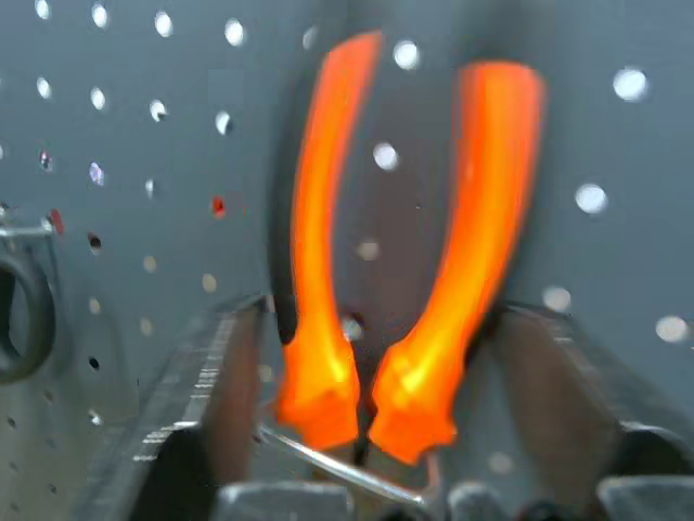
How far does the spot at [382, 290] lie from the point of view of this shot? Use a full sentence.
Relative to the camera, the spot at [382, 290] sits at a depth of 12.0 cm.
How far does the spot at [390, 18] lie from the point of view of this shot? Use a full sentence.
Relative to the camera, the spot at [390, 18] sits at a depth of 10.8 cm.
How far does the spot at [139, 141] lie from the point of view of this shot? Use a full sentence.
Relative to the camera, the spot at [139, 141] sits at a depth of 13.9 cm.
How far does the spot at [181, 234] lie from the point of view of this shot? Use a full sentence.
Relative to the camera, the spot at [181, 234] sits at a depth of 14.1 cm.
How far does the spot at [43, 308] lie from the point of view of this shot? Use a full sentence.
Relative to the camera, the spot at [43, 308] sits at a depth of 16.4 cm.
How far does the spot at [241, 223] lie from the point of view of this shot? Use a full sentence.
Relative to the camera, the spot at [241, 223] sits at a depth of 13.2 cm.
